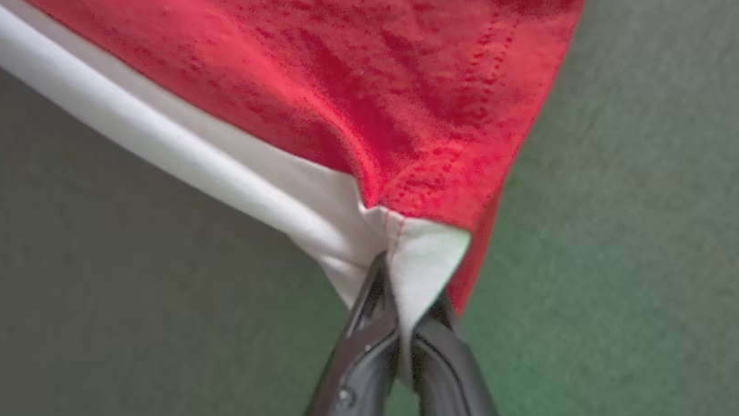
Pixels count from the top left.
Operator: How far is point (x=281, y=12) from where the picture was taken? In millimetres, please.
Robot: 146
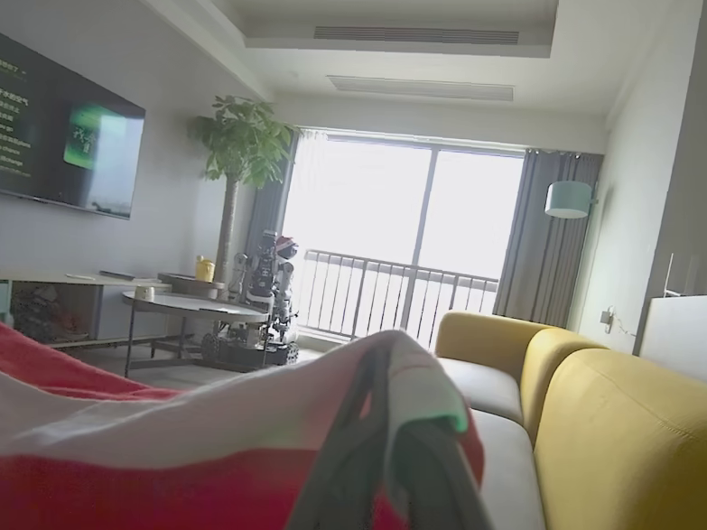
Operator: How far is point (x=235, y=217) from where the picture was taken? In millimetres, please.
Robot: 3321
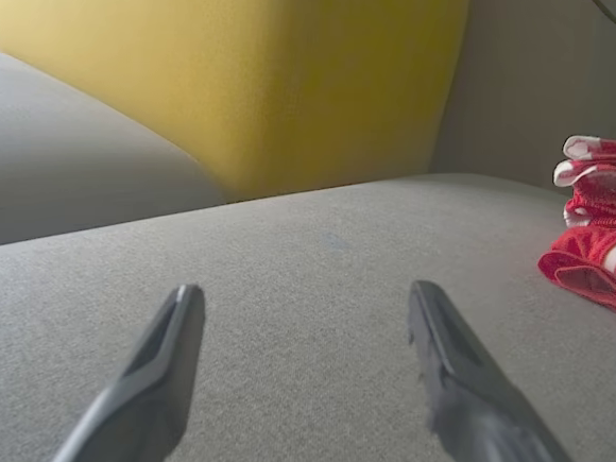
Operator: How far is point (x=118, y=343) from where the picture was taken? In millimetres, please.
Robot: 219
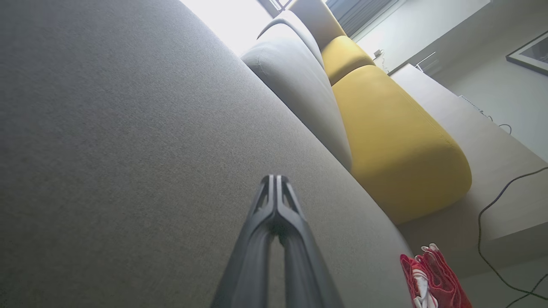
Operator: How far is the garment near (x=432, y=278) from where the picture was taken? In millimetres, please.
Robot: 444
